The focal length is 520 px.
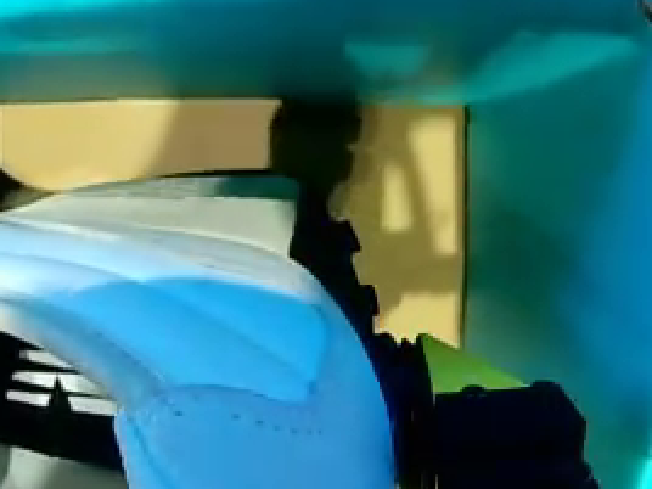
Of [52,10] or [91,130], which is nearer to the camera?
[52,10]

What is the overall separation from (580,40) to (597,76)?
1.9 cm

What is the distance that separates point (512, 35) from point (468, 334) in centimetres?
15.8

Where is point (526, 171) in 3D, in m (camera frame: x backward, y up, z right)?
(-0.141, 0.020, 0.059)

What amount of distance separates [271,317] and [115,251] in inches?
1.20

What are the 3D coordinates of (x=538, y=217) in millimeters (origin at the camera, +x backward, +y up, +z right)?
(-136, 6, 59)

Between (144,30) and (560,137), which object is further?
(560,137)

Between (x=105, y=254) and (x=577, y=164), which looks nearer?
(x=105, y=254)

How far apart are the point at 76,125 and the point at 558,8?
0.198m

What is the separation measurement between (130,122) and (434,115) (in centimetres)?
12.7

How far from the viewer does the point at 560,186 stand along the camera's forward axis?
11.9 cm

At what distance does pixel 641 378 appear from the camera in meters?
0.086

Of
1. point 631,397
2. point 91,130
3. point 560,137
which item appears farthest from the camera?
point 91,130

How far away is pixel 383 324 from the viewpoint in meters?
0.219

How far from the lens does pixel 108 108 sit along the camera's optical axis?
0.200m

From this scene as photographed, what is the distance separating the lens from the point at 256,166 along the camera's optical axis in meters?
0.206

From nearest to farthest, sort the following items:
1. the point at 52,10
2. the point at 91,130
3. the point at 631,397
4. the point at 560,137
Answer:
the point at 52,10, the point at 631,397, the point at 560,137, the point at 91,130

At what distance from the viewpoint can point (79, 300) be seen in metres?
0.075

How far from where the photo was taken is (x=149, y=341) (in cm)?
6.9

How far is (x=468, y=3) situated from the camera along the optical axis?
71 mm

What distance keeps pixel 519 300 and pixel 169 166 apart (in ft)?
0.474

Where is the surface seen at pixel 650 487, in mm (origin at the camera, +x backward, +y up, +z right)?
(-83, -55, 64)

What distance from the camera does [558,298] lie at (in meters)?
0.125
